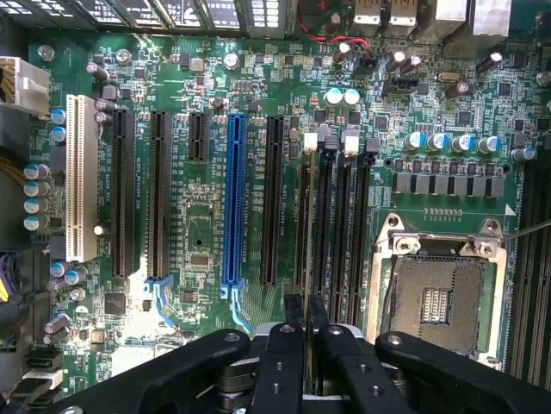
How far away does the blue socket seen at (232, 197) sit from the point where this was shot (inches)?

In this image, the depth of the blue socket seen at (232, 197) is roughly 7.1 inches.

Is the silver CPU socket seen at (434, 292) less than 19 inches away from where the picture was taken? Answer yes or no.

yes

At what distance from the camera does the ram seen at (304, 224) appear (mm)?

Looking through the camera, the ram seen at (304, 224) is about 186 millimetres away.

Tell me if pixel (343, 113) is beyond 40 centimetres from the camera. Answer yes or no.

no

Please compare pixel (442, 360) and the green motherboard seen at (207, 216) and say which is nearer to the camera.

Between pixel (442, 360) and the green motherboard seen at (207, 216), the one more in the foreground is pixel (442, 360).

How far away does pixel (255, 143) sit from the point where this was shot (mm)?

The depth of pixel (255, 143) is 185 millimetres.

